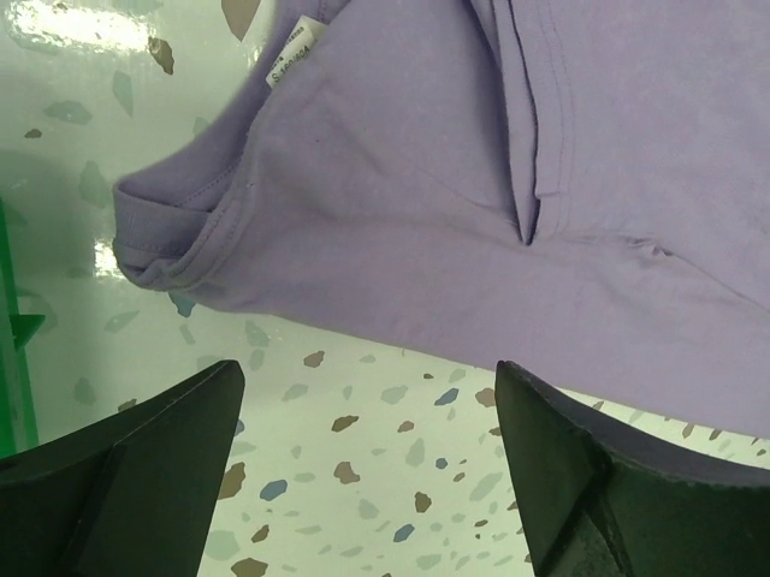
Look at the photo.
Determine the left-right offset of the lavender cloth at [479, 183] from the fingertips. Give it in cm.
5.1 cm to the right
Need the left-right offset of the white label at [308, 29] wrt the fingertips. Give it in cm.
2.3 cm to the left
how far ahead of the gripper tips is the white label at [308, 29] along its axis
Give it in cm.
11.4 cm
Going 7.1 cm along the direction the fingers point: short of the lavender cloth at [479, 183] still?
yep
